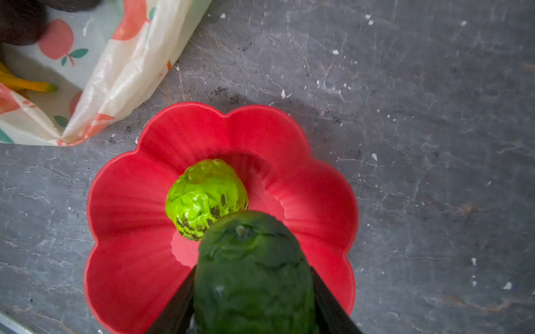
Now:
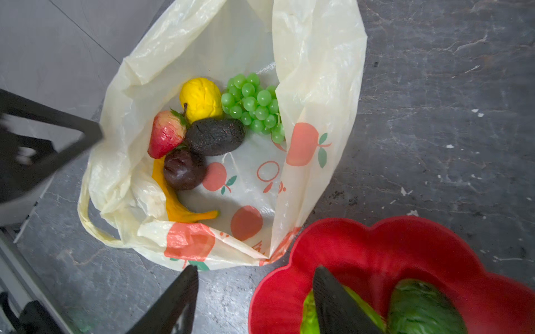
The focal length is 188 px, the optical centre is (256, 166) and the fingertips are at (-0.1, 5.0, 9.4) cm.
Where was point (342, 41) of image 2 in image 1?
out of view
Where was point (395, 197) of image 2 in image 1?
[275, 99]
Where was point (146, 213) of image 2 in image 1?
out of view
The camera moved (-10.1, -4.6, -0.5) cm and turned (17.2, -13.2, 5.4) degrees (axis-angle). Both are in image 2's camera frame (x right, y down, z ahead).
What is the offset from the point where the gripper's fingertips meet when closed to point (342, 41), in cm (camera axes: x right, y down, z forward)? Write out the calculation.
Match in image 1: out of view, so can't triangulate
Depth by eye ≈ 15.5 cm
Right of the camera ≈ 7.1 cm
Down from the camera ≈ -9.7 cm
Offset = (right, down, depth) − fingertips = (7.1, -9.7, 15.5) − (-0.1, 5.0, 9.4) = (7.2, -14.7, 6.1) cm
Would closing now pinch that exact spot? no
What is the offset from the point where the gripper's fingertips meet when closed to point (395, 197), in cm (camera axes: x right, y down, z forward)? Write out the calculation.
Match in image 1: (275, 99)
Lens distortion: small
Corrected for the turn = (275, 99) rotated by (-17.2, 13.2, -5.4) degrees = (314, 153)
Parallax in x = 314 − 395 = -81 px
Pixels from centre = 314 − 256 = 58 px
Depth = (focal length × move right − pixels from centre × move ahead) ÷ parallax = (188 × (-10.1) − 58 × (-0.5)) ÷ (-81) = (-1898.8 − (-29)) ÷ (-81) = -1869.8 ÷ (-81) = 23.1 cm
Right of the camera ≈ 17.2 cm
Down from the camera ≈ 3.5 cm
Offset = (right, down, depth) − fingertips = (17.2, 3.5, 23.1) − (-0.1, 5.0, 9.4) = (17.3, -1.5, 13.7) cm
Would closing now pinch that exact spot? no
